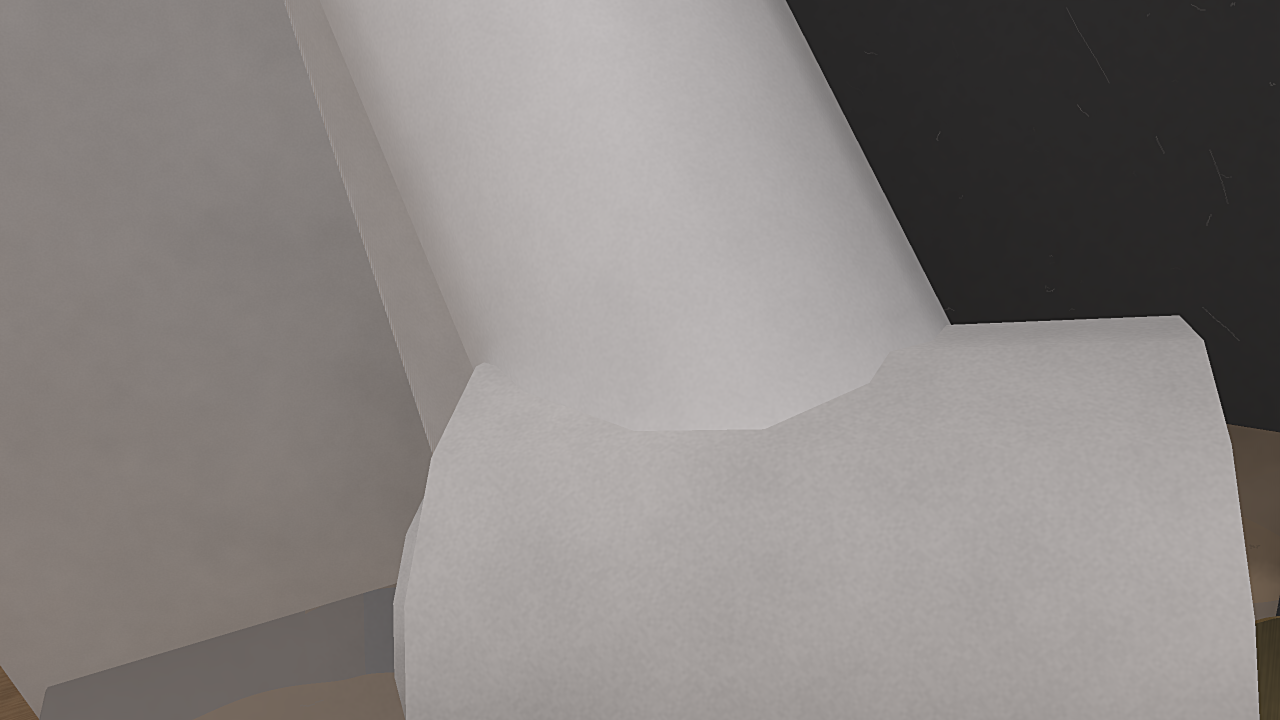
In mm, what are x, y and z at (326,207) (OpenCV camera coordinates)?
(-119, -58, 482)

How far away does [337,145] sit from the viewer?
0.308 m

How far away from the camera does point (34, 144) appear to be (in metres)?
0.445

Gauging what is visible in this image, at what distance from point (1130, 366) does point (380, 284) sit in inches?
8.32

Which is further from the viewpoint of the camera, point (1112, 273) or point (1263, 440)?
point (1263, 440)

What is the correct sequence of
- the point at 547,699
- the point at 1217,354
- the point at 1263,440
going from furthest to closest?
the point at 1263,440
the point at 1217,354
the point at 547,699

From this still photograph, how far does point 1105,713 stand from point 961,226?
0.312 metres

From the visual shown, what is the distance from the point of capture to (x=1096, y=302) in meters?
0.438

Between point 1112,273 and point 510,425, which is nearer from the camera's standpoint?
point 510,425

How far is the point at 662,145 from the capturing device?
0.188 meters

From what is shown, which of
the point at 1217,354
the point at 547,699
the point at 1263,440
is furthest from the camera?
the point at 1263,440

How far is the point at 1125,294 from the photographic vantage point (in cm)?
43.0

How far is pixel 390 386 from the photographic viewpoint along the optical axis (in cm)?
53.2

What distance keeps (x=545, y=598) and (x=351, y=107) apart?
0.534ft

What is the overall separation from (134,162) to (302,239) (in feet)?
0.215

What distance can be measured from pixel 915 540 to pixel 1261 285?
29.6 centimetres

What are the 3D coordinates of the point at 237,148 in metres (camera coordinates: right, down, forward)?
(-0.147, -0.077, 0.462)

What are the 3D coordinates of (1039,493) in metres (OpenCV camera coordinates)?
(0.051, 0.017, 0.161)

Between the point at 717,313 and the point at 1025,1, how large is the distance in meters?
0.253

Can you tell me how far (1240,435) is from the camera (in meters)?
0.565

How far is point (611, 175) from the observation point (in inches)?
7.40

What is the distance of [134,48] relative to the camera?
43.5 centimetres
